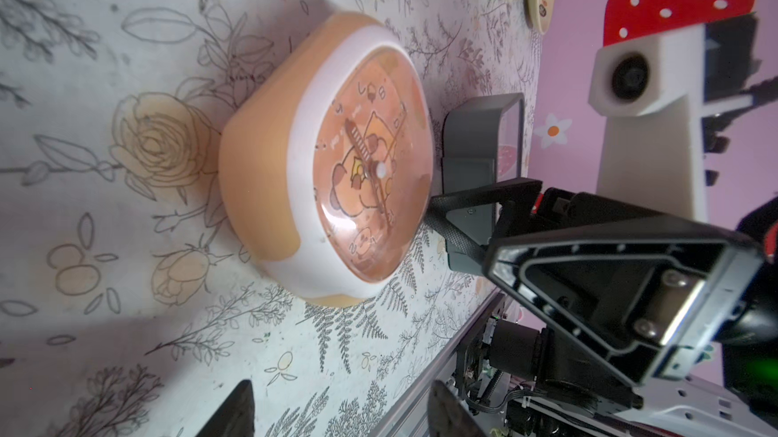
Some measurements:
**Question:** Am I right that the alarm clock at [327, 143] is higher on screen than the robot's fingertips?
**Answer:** Yes.

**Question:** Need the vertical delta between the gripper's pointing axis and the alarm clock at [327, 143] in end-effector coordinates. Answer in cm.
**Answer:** Up: 7cm.

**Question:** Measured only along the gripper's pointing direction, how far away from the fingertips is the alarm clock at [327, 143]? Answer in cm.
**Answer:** 3cm.

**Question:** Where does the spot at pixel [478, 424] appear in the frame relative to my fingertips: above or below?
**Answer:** Below.

